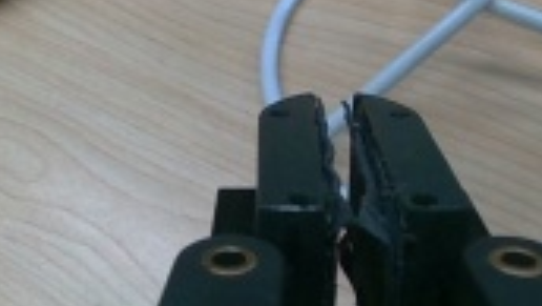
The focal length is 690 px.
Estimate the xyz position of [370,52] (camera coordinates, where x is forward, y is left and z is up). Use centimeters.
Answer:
(21.7, -3.2, 3.2)

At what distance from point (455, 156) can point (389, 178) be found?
0.381ft

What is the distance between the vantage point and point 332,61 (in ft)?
0.710

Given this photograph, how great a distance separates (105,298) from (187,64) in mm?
80

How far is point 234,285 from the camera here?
6.8cm

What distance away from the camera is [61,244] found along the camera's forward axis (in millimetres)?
191

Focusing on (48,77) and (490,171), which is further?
(48,77)

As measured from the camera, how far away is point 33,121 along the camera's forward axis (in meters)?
0.216

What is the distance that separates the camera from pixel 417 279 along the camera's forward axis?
0.252 feet

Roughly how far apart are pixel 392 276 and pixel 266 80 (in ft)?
0.453

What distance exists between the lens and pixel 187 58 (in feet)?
0.734

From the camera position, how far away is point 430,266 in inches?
3.02

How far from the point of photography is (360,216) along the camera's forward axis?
0.086m

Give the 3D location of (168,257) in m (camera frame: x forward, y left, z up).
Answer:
(0.186, 0.027, -0.027)

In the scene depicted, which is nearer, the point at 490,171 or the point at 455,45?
the point at 490,171

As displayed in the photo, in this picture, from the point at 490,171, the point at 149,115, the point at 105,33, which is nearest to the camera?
the point at 490,171

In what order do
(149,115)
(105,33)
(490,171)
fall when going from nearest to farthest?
(490,171)
(149,115)
(105,33)

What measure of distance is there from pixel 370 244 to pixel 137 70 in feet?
0.513

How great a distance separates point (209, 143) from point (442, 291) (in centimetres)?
13.4

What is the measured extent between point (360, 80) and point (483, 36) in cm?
4.3

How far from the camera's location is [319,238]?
0.078 m

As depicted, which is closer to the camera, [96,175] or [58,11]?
[96,175]

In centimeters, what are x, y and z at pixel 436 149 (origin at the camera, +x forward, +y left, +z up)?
(9.0, -2.2, 0.1)
